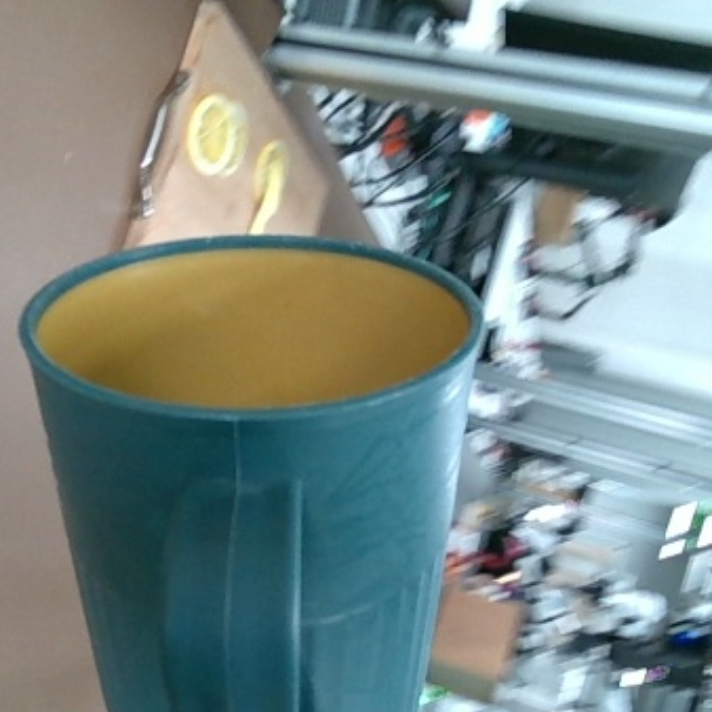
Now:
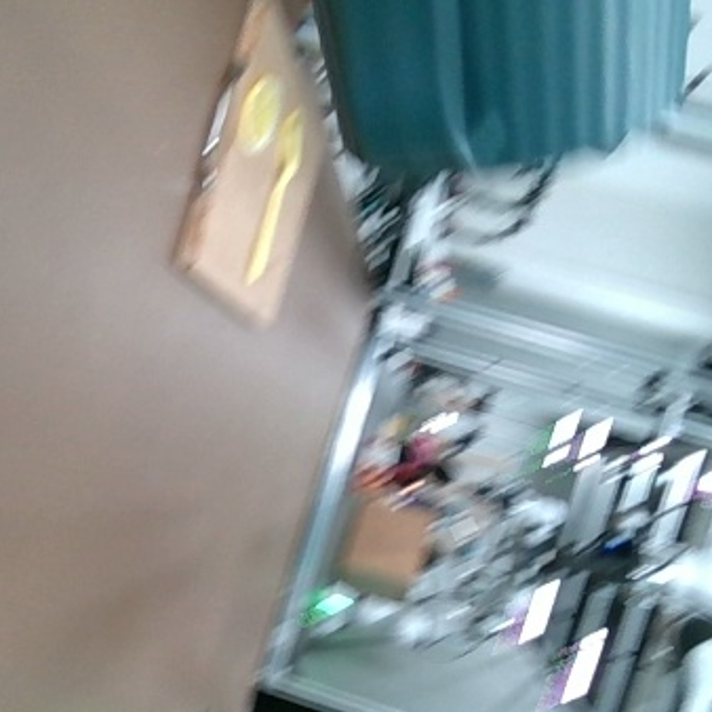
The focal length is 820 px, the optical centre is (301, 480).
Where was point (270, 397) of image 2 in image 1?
hidden
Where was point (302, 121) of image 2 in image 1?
[286, 154]
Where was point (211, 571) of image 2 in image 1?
hidden
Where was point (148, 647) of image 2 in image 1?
out of view
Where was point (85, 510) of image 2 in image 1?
out of view
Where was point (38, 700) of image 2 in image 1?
out of view
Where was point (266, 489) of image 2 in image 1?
hidden
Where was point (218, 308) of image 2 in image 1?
hidden
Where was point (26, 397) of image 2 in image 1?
out of view
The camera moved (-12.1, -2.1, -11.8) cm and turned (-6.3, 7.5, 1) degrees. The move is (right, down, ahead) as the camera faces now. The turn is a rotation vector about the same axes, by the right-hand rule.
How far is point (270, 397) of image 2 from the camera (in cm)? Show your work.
Match in image 1: hidden, so can't triangulate
Estimated depth ≈ 123.6 cm
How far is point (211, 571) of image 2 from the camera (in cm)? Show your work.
Match in image 1: hidden, so can't triangulate
Estimated depth ≈ 121.6 cm
